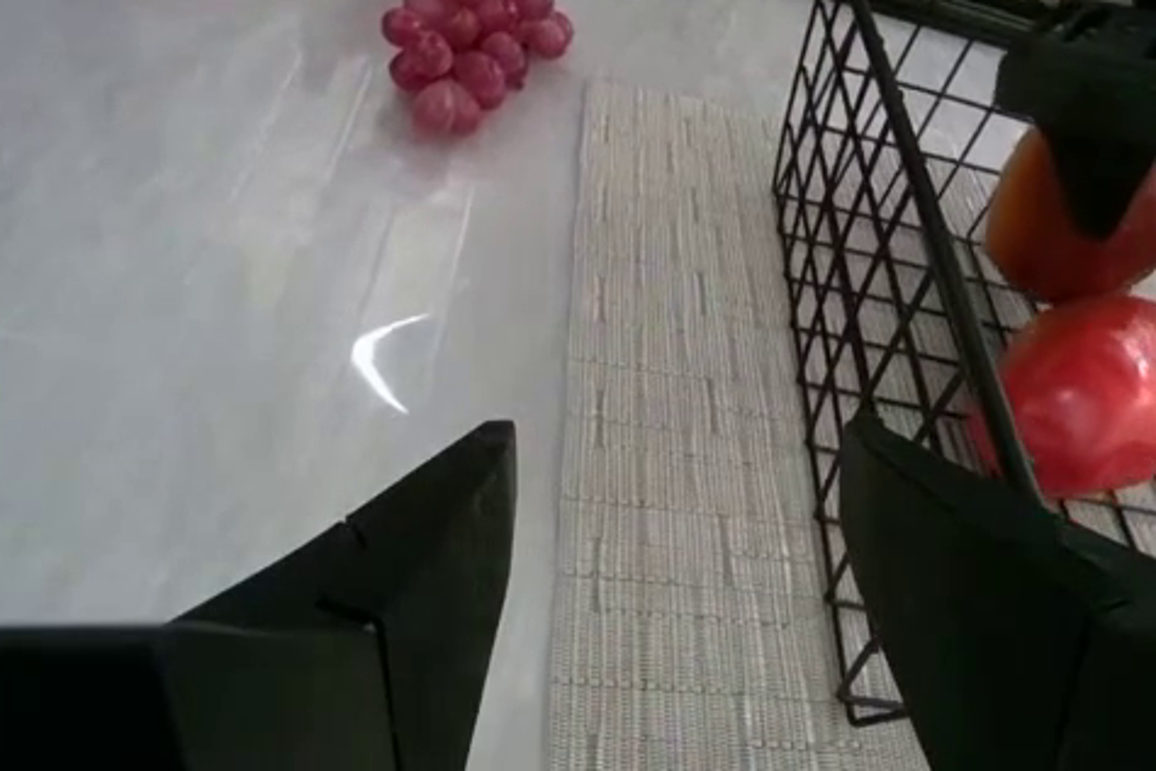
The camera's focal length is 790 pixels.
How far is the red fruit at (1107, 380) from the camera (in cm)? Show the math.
Physical span ≈ 6.5 cm
Endpoints: (1083, 301), (1138, 480)
Span in pixels = sqrt((1138 - 1083)^2 + (480 - 301)^2) = 187 px
Depth = focal length * physical span / span in pixels = 790 * 6.5 / 187 = 27.5 cm
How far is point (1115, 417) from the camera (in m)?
0.258
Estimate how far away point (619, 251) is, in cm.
32.5
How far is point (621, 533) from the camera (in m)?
0.243
